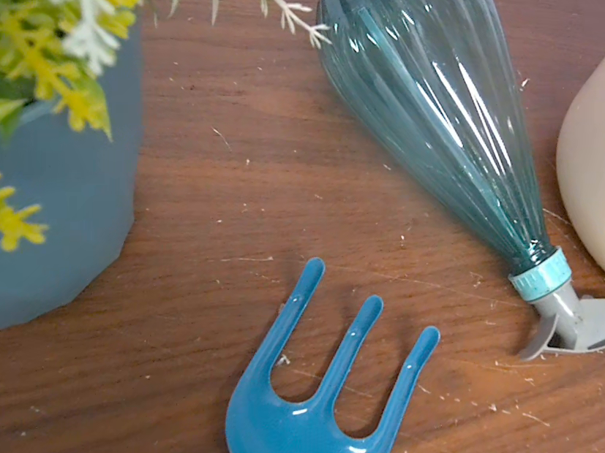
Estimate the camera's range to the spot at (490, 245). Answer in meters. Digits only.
0.27
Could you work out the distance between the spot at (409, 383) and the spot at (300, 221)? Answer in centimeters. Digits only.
9
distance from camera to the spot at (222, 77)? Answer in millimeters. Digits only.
288
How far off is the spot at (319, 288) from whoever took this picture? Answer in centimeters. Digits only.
24
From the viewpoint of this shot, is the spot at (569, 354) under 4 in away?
No.
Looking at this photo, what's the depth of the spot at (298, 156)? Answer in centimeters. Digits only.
27
